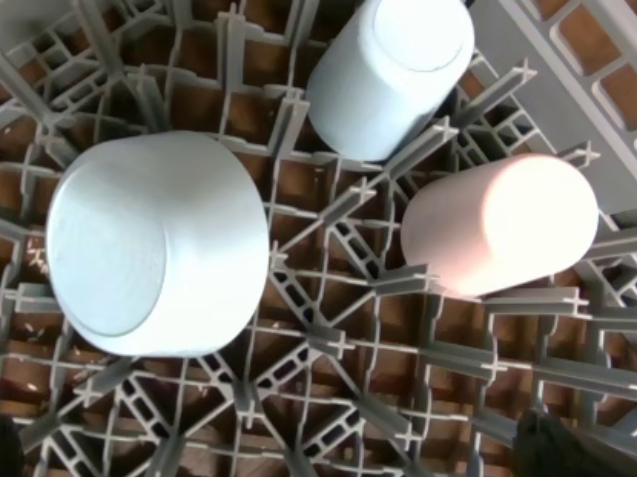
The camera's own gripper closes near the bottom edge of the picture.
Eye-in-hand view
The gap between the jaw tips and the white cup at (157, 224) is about 5 inches.
